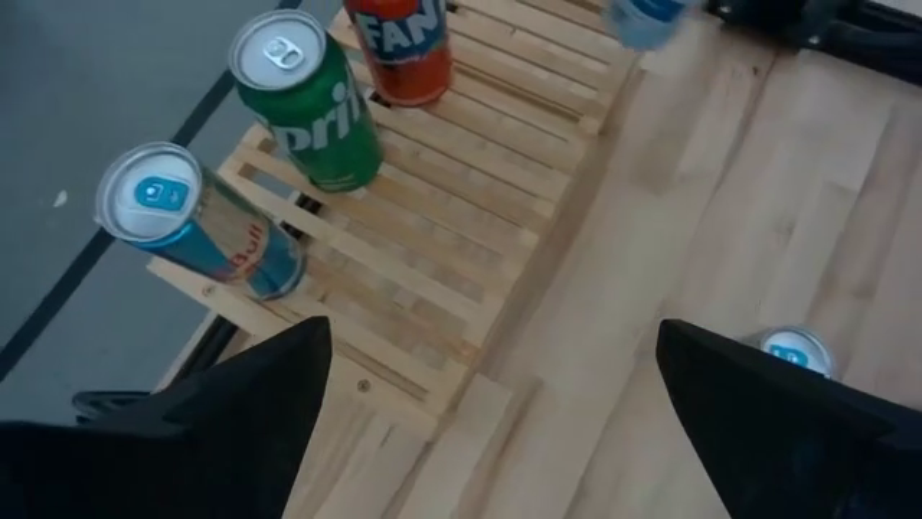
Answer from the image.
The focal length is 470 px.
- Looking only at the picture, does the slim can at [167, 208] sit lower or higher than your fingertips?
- higher
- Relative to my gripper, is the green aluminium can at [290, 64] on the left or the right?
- left
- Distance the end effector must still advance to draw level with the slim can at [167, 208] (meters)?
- about 0.116 m
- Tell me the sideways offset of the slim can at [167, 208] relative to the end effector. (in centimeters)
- 15.0 cm left
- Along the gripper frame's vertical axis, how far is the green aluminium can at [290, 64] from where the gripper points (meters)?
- 0.071 m up
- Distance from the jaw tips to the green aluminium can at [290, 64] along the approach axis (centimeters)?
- about 17.4 cm
